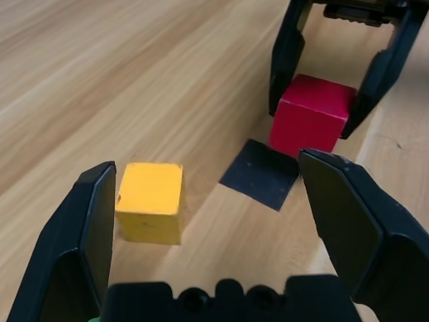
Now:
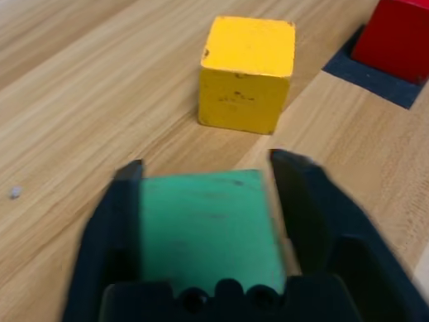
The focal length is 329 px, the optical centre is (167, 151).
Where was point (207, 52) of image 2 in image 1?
[119, 197]
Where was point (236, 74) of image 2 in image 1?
[138, 214]
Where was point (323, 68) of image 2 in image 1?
[219, 180]
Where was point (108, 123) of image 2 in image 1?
hidden
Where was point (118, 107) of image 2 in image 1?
hidden
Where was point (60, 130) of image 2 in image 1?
[17, 256]
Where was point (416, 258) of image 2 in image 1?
out of view
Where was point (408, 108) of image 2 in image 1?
[278, 210]
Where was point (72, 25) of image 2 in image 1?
[26, 156]
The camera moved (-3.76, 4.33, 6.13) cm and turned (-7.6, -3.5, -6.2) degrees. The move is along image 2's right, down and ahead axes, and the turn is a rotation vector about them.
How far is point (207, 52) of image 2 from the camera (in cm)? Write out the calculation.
Same point in image 1: (119, 197)
Lens distortion: small
Corrected for the turn = (119, 197) rotated by (7.6, 3.5, 6.2) degrees = (137, 149)
Parallax in y = 149 − 52 = 97 px
Pixels from centre = 149 − 151 = -2 px
Depth = (focal length × move down − pixels from centre × move ahead) / parallax = (329 × 4.33 − (-2) × 6.13) / 97 = (1424.57 − (-12.26)) / 97 = 1436.83 / 97 = 14.8 cm
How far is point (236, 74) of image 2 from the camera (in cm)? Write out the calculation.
Same point in image 1: (138, 214)
Lens distortion: small
Corrected for the turn = (138, 214) rotated by (7.6, 3.5, 6.2) degrees = (154, 167)
Parallax in y = 167 − 74 = 93 px
Pixels from centre = 167 − 151 = 16 px
Depth = (focal length × move down − pixels from centre × move ahead) / parallax = (329 × 4.33 − 16 × 6.13) / 93 = (1424.57 − 98.08) / 93 = 1326.49 / 93 = 14.3 cm
